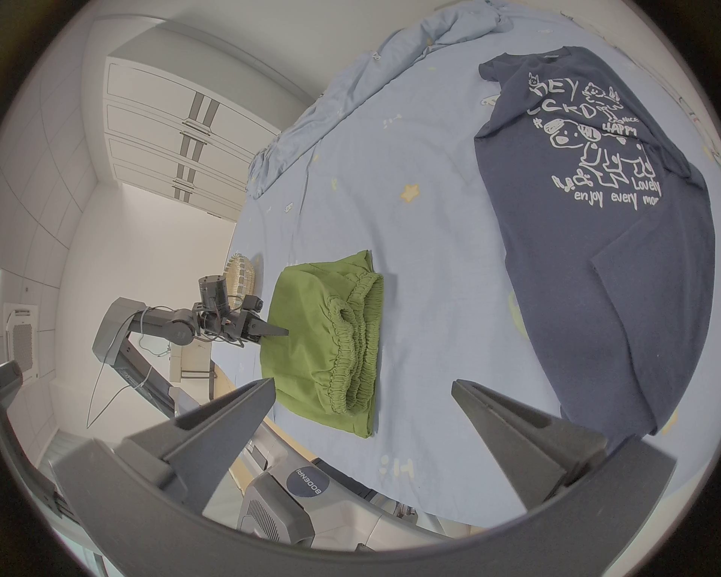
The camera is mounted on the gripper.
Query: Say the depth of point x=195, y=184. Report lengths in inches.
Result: 56.0
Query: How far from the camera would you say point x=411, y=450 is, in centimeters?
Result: 19.1
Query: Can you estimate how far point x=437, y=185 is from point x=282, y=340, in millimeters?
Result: 367
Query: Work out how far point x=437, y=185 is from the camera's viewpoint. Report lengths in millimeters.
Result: 251
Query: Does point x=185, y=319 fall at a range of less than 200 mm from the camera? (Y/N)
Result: N
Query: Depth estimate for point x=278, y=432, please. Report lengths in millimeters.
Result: 413
